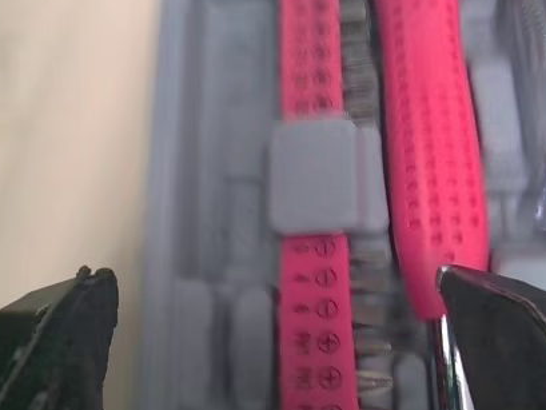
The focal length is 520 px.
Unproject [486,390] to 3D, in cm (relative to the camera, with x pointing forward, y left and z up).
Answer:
(8.5, -3.5, -3.0)

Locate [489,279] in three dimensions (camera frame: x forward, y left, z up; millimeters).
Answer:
(90, -36, -13)

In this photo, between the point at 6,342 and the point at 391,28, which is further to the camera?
the point at 391,28

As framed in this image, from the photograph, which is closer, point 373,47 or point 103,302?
point 103,302

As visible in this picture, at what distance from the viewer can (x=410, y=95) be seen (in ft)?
0.433

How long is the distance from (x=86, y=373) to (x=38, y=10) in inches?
5.97

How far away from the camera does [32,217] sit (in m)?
0.153

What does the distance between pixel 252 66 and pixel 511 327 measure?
10.5 centimetres

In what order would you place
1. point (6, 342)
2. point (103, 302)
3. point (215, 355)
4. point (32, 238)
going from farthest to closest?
point (32, 238), point (215, 355), point (103, 302), point (6, 342)

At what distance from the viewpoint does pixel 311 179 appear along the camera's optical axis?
127 millimetres

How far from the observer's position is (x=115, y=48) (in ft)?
0.550

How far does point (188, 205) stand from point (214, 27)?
2.34 inches

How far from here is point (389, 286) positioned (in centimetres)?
12.4

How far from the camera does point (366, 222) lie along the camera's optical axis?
0.123 m

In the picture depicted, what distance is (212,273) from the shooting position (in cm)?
13.5

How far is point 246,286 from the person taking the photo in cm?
12.7

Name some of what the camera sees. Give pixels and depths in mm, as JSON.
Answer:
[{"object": "pink bit strip", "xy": [315, 346], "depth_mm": 117}]

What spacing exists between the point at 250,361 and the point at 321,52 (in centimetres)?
8.0
